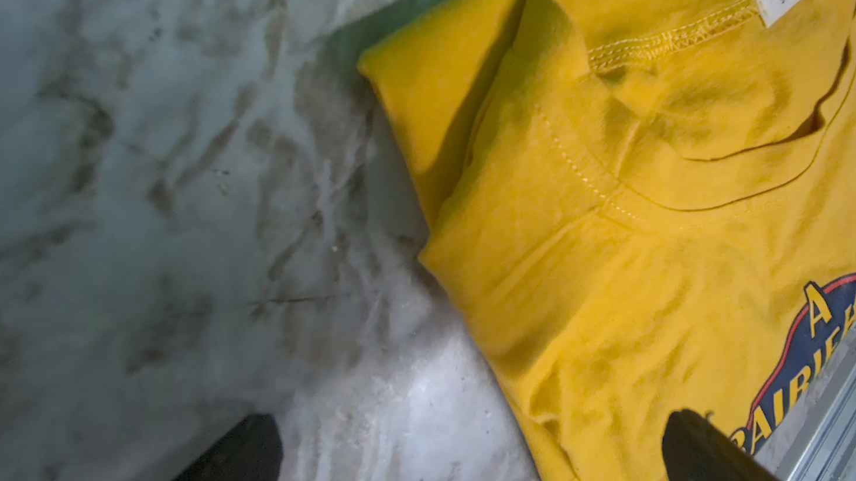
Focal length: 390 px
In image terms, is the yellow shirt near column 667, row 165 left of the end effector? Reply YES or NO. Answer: NO
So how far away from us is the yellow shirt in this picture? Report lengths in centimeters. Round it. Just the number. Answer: 12
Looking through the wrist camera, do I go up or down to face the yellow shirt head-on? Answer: up
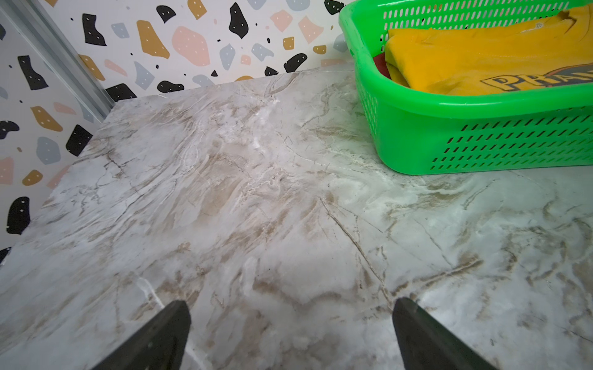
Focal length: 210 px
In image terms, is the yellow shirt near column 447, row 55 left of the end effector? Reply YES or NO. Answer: NO
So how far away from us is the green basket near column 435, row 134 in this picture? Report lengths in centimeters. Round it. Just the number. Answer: 16
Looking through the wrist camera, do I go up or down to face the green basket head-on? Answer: up
